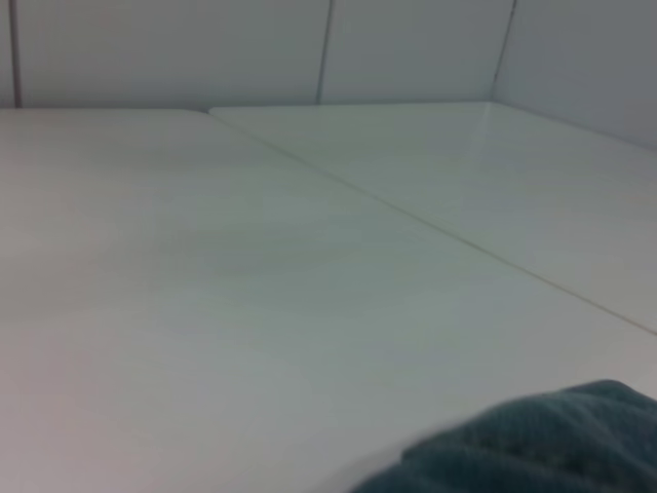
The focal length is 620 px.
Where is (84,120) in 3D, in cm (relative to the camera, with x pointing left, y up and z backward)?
(25.2, 12.9, -63.3)

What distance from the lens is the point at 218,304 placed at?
33.6cm

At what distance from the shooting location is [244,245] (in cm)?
41.1

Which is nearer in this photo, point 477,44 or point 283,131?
point 283,131

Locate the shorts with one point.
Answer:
[534, 443]

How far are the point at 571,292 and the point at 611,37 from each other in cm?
66.2

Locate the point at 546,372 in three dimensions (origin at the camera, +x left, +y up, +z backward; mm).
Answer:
(-109, -64, -323)

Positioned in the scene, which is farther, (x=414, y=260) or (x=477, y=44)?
(x=477, y=44)

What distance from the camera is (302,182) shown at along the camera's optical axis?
0.56 meters

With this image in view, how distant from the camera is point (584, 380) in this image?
32.0cm

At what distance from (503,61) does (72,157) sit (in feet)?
2.56

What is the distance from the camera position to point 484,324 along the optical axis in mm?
362

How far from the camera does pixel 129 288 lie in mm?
338

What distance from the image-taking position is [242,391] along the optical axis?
0.27 metres

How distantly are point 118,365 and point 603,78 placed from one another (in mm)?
897

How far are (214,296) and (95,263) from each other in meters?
0.07

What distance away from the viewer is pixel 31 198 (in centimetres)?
43.1

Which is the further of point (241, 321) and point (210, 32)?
point (210, 32)
